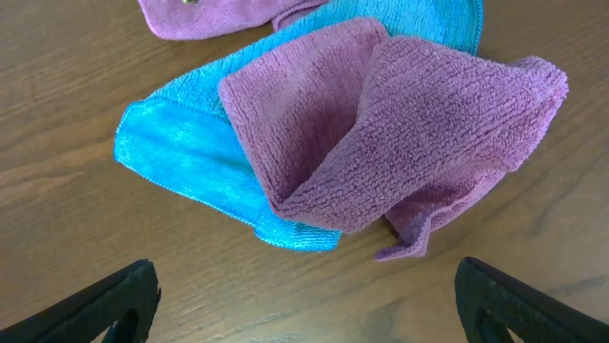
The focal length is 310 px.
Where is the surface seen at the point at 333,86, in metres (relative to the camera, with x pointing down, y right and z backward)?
(-0.054, 0.020, -0.198)

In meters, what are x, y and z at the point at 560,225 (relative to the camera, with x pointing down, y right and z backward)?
(0.038, 0.177, -0.208)

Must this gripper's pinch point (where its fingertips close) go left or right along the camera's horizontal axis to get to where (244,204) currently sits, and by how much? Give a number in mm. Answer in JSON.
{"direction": "left", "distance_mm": 42}

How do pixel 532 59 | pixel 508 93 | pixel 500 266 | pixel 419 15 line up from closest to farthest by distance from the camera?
pixel 508 93, pixel 532 59, pixel 500 266, pixel 419 15

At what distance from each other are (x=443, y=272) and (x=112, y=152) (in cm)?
26.8

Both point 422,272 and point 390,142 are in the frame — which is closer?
point 390,142

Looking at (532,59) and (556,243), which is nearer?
(532,59)

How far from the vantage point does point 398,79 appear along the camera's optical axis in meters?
0.151

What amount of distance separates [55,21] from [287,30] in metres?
0.227

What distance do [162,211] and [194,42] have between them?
0.146 m

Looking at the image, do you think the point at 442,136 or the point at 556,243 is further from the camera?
the point at 556,243

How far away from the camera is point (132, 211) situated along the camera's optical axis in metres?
0.238

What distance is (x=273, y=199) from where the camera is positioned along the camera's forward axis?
0.178m

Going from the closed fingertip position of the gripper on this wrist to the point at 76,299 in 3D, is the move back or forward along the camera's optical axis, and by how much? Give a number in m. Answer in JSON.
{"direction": "back", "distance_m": 0.027}

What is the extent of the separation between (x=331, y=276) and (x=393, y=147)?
4.34 inches

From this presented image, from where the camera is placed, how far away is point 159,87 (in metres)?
0.261

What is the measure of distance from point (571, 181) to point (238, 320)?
252 mm

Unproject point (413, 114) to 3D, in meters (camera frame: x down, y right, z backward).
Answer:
(-0.026, 0.053, -0.147)

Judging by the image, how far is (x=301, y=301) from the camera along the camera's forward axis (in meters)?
0.212

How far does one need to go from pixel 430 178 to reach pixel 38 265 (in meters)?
0.287

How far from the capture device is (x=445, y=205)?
0.172 m

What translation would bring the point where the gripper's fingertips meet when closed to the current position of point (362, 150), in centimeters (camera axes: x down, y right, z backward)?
(-4.5, 3.0, -5.6)

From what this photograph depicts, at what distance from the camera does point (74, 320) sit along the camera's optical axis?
6.3cm

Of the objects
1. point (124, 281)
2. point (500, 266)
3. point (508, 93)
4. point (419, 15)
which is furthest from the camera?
point (419, 15)

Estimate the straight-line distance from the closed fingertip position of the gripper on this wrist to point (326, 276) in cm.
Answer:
12.7

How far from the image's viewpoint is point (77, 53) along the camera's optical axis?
276 millimetres

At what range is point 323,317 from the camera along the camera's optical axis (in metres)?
0.209
